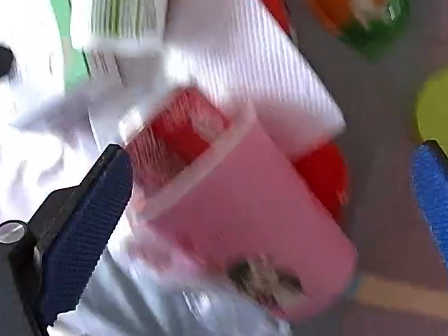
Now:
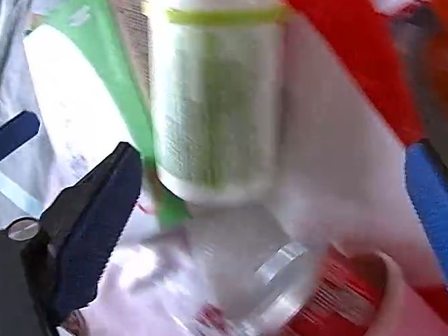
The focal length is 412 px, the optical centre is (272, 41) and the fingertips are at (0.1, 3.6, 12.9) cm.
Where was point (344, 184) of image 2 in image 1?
[217, 43]
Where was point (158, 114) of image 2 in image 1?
out of view
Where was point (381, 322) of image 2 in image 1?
[228, 137]
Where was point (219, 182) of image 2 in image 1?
[118, 29]
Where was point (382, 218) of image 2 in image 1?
[248, 74]
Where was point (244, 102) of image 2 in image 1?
out of view
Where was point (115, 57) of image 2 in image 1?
out of view
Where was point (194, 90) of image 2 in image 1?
out of view
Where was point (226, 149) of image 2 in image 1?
[122, 2]
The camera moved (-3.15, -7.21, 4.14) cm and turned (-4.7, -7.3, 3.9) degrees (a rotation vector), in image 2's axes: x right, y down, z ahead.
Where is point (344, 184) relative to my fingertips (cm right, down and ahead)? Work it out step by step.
In image 1: (217, 43)
Lens distortion: small
Corrected for the turn = (217, 43) rotated by (4.7, 7.3, -3.9) degrees = (269, 11)
Parallax in y = 11 - 184 = -173 px
Pixels from centre = 11 - 41 = -30 px
Depth = (focal length × move down - pixels from centre × move ahead) / parallax = (412 × (-7.21) - (-30) × 4.14) / (-173) = (-2970.52 - (-124.2)) / (-173) = -2846.32 / (-173) = 16.5 cm
Right of the camera ≈ 3.1 cm
Down from the camera ≈ 6.0 cm
Offset = (right, down, depth) - fingertips = (3.1, 6.0, 16.5) - (0.1, 3.6, 12.9) = (3.0, 2.4, 3.6) cm
Between the fingers? no
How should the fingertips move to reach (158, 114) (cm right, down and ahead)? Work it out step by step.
In image 1: out of view, so can't triangulate
Depth by eye ≈ 15.4 cm
Right of the camera ≈ -4.4 cm
Down from the camera ≈ 2.8 cm
Offset = (right, down, depth) - fingertips = (-4.4, 2.8, 15.4) - (0.1, 3.6, 12.9) = (-4.5, -0.8, 2.5) cm
Between the fingers? no
